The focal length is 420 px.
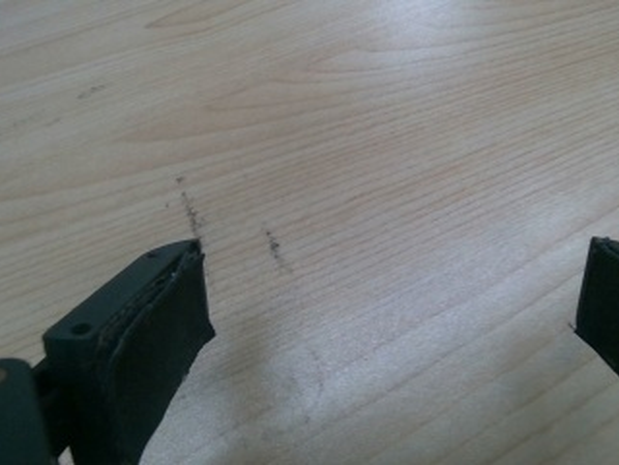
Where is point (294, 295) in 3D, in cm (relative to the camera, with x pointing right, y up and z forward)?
(-0.4, -1.8, 12.3)

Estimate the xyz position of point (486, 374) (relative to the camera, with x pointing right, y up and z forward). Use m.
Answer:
(0.047, -0.038, 0.108)

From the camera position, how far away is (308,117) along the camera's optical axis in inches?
5.99

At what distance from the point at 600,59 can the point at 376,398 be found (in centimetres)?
15.1

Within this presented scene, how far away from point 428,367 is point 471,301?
23mm

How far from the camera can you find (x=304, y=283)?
0.125 m

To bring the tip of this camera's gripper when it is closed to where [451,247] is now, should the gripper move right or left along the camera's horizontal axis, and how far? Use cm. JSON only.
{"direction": "right", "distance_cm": 2.4}

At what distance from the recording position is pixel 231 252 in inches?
5.18

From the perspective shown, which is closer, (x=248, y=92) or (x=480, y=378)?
(x=480, y=378)

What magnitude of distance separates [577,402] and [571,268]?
3.8 cm

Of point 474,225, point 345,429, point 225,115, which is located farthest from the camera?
point 225,115

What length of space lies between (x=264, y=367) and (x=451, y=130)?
9.9 centimetres

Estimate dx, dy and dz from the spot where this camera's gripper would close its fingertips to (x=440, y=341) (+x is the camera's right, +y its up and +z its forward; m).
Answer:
(0.016, -0.023, 0.000)

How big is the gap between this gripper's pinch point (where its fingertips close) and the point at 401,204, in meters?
0.028

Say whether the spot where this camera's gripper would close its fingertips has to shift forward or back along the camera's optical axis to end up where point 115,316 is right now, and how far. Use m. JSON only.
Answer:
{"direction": "back", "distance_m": 0.047}

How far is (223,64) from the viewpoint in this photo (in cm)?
16.8

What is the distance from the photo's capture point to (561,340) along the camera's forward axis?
109 millimetres

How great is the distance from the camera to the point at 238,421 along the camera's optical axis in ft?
0.361

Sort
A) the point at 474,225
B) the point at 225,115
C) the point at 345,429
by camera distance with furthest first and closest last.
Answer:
the point at 225,115 → the point at 474,225 → the point at 345,429

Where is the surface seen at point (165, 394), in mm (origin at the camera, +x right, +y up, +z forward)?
(-26, -29, 79)

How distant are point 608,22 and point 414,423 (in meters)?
0.173

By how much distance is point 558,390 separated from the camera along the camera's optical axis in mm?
104

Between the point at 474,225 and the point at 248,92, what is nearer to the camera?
the point at 474,225

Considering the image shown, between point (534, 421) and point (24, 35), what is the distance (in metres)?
0.235

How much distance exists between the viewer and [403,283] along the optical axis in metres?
0.121

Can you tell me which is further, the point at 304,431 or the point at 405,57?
the point at 405,57

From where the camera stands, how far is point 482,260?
12.2 cm
